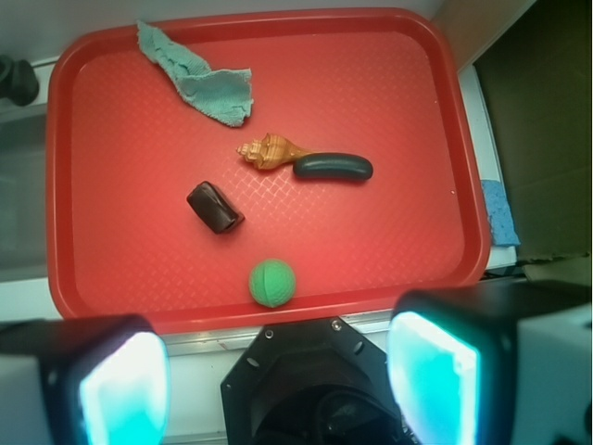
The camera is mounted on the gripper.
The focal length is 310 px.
Input: Need depth of pixel (346, 289) from the camera.
Output: 11.2 inches.
Input: the depth at the blue cloth at (199, 76)?
Output: 10.1 inches.
Input: Quick one: depth of pixel (340, 268)?
Output: 11.3 inches.
Input: Looking at this photo, what's the depth of pixel (183, 171)?
Output: 11.4 inches.
